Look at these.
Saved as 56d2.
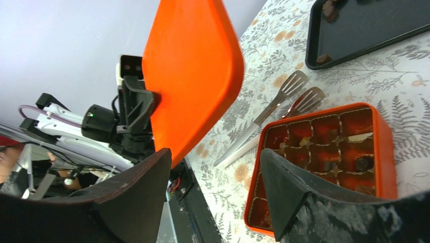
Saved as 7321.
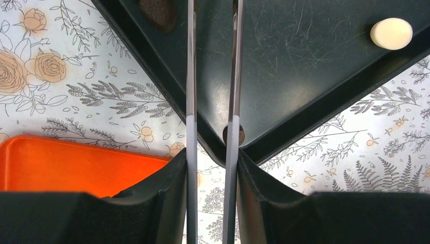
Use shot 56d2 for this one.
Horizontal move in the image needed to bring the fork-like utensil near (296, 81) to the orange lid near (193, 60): left.
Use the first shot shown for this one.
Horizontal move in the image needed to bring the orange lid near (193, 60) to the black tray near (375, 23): right.
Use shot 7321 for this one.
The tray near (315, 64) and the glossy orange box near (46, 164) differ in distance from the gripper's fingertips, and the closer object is the tray.
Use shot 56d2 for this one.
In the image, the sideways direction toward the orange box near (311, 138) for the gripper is right.
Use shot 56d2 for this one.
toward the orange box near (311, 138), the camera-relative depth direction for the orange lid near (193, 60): farther
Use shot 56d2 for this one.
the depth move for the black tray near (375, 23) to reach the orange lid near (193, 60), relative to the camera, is closer
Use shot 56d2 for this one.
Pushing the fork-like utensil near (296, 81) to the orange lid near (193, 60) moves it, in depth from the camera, closer
